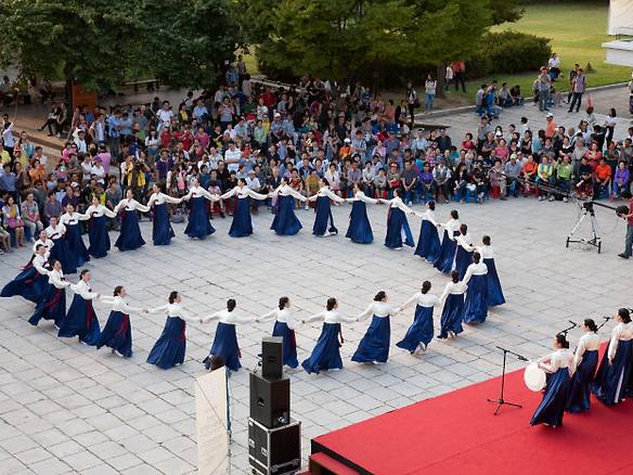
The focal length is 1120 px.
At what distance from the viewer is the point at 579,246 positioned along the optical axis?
21.5 meters

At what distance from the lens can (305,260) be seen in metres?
20.5

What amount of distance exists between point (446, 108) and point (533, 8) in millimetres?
23564

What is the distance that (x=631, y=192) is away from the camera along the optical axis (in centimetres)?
2476

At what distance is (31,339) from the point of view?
1693 cm

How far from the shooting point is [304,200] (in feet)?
71.3

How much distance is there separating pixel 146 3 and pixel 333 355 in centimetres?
1470

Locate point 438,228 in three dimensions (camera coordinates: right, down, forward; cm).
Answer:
(227, -17, 2088)

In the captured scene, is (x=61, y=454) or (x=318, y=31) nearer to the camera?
(x=61, y=454)

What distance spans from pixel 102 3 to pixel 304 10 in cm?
487

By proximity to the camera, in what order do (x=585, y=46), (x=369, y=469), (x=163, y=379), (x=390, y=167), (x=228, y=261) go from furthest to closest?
(x=585, y=46) > (x=390, y=167) > (x=228, y=261) > (x=163, y=379) > (x=369, y=469)

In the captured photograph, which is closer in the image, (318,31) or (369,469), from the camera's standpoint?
(369,469)

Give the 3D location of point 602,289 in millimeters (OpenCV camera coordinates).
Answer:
(4906, 884, 19237)

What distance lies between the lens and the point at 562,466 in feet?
39.5

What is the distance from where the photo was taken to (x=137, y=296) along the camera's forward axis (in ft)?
61.2

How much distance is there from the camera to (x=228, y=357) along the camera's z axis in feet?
51.2

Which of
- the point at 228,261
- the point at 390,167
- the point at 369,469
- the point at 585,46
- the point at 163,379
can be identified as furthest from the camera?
the point at 585,46

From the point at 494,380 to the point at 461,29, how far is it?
682 inches

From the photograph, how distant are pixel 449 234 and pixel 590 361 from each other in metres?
6.32

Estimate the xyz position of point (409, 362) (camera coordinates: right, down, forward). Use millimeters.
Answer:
(1341, 1811, 16234)

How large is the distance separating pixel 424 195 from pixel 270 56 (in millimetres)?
7104

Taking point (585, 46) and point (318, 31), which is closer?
point (318, 31)

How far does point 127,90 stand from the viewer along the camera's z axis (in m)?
33.4
